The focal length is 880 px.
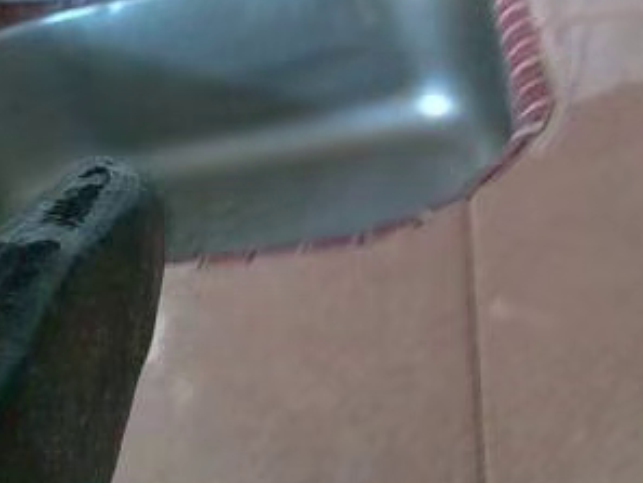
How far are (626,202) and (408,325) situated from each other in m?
0.088

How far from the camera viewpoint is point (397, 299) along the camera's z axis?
279 mm

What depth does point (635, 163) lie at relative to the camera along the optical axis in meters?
0.301

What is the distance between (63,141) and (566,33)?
41.2cm

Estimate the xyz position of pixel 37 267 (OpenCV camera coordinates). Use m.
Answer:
(-0.024, 0.002, 0.075)

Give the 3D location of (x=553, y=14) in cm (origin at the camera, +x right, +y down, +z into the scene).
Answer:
(11.2, -11.0, 40.5)

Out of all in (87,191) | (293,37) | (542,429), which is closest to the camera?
(87,191)

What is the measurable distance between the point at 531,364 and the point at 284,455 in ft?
0.239

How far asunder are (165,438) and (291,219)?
0.350m

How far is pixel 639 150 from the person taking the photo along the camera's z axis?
0.307 m

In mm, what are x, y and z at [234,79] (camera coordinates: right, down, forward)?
(-63, -119, 631)

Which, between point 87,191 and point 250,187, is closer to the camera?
point 87,191

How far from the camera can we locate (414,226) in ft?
1.002

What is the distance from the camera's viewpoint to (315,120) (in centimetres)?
64.3

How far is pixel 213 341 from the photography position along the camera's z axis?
0.286 m

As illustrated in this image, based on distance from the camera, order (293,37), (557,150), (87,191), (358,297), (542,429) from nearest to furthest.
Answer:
(87,191), (542,429), (358,297), (557,150), (293,37)

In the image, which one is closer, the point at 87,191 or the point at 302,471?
the point at 87,191

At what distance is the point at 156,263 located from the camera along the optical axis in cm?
9.9

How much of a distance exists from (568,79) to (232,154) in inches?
13.66

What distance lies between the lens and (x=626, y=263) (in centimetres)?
26.8

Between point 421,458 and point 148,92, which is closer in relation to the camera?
point 421,458

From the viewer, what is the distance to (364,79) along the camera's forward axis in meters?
0.619
